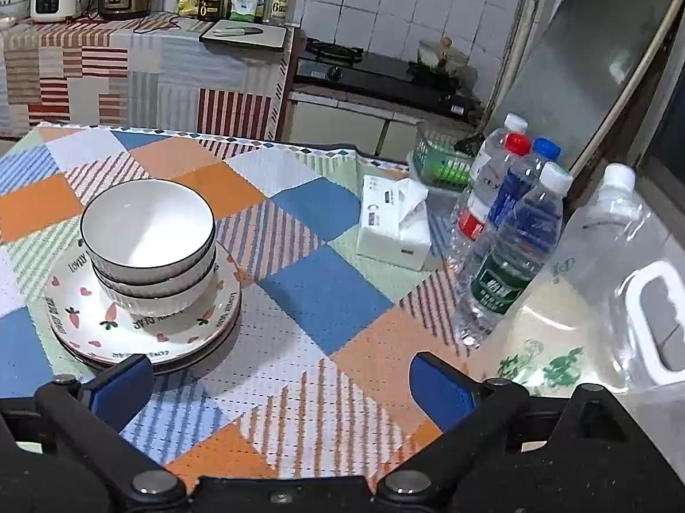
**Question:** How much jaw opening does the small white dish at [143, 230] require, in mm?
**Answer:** 117

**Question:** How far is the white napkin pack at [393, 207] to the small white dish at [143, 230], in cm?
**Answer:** 32.1

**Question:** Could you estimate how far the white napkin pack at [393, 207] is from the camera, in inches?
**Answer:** 21.7

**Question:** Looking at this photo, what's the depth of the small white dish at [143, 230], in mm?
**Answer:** 403

